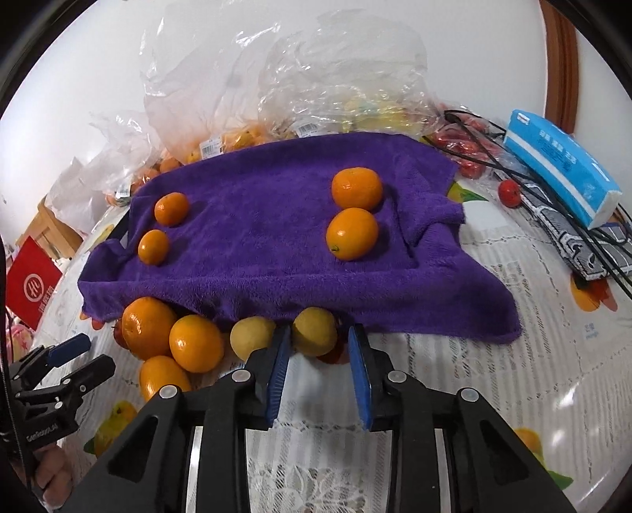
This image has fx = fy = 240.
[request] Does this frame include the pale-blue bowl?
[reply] Nope.
[request] I need the actual distance from pixel column 265, row 322 to pixel column 481, row 222, not the on-screen one.
[reply] That's roughly 7.2 in.
[request] Check whether the camera can see a yellow fruit.
[reply] Yep.
[request] Locate a purple towel with one point.
[reply] column 253, row 236
